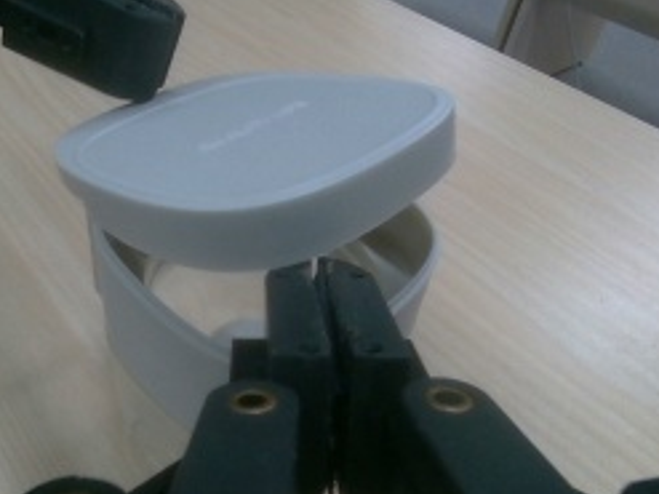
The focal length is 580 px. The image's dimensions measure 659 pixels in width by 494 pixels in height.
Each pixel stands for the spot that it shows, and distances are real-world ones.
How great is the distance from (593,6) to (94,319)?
1712 millimetres

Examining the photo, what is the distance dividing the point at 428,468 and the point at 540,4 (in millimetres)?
1846

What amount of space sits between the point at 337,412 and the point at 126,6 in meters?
0.12

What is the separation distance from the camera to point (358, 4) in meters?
0.53

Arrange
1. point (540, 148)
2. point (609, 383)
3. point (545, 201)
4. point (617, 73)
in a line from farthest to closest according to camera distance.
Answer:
point (617, 73)
point (540, 148)
point (545, 201)
point (609, 383)

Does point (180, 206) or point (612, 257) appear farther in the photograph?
point (612, 257)

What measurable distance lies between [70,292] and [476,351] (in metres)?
0.18

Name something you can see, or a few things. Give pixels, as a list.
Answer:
- lid [262, 158]
- container [142, 313]

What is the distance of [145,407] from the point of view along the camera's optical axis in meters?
0.21

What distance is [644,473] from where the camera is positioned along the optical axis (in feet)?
0.74

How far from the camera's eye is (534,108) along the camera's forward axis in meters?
0.43

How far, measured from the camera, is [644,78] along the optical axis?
2165 mm

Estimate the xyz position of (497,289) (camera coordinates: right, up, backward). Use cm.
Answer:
(7.9, -2.1, -28.7)

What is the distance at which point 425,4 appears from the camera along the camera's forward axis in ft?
7.78

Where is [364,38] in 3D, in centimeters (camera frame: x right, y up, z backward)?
(2.6, 16.7, -47.7)

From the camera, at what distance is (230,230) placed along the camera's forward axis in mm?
103

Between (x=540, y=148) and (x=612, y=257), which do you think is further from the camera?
(x=540, y=148)

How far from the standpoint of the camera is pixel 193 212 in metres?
0.10
